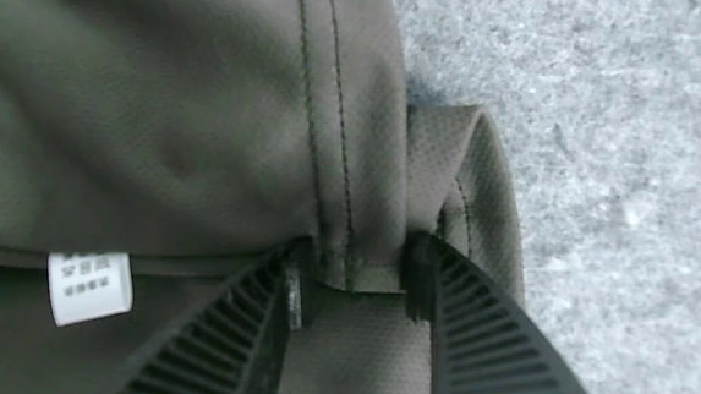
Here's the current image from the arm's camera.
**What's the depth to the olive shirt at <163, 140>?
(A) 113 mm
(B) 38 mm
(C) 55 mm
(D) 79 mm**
(A)

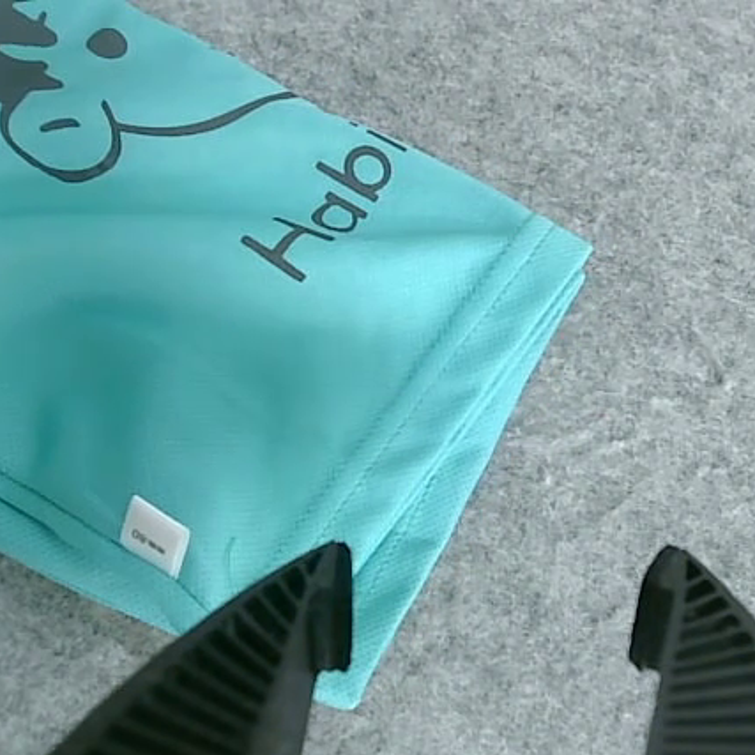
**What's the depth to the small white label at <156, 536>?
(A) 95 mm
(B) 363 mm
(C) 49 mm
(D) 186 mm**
(D)

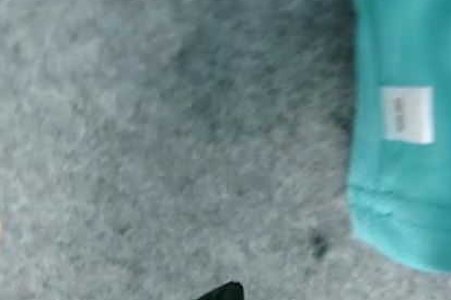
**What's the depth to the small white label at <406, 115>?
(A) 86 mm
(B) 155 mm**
(B)

